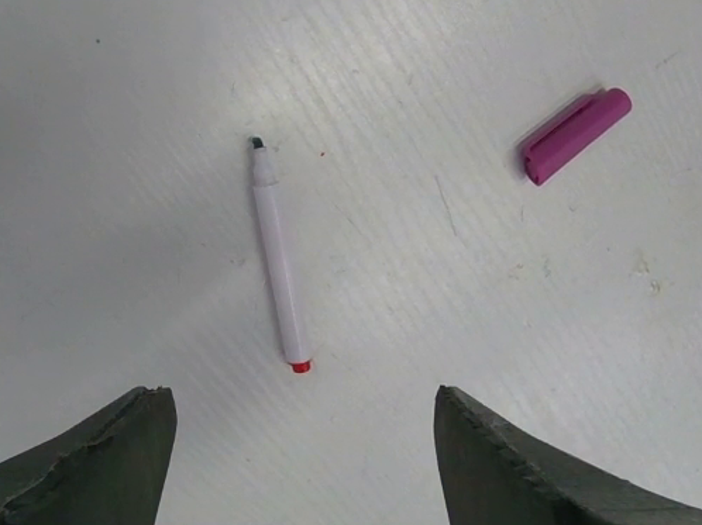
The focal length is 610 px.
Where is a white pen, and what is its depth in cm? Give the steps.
Location: (291, 323)
Edges: (255, 137), (300, 372)
Apparent size = sqrt((300 - 255)^2 + (372 - 137)^2) = 239 px
True size: about 8.7 cm
Depth = focal length * true size / apparent size = 610 * 8.7 / 239 = 22.2 cm
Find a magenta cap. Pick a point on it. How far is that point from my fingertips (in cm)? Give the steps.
Where the fingertips would meet: at (299, 390), depth: about 14.9 cm
Magenta cap: at (602, 107), depth: about 21.3 cm
Ahead = object depth - fingertip depth = 21.3 - 14.9 = 6.4 cm
Right of the fingertips: about 10.6 cm
Down from the fingertips: about -9.1 cm
Total distance = sqrt(ahead^2 + right^2 + down^2) = sqrt(6.4^2 + 10.6^2 + (-9.1)^2) = 15.4 cm
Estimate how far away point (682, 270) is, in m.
0.252
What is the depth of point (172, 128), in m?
0.199
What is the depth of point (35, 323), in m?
0.214
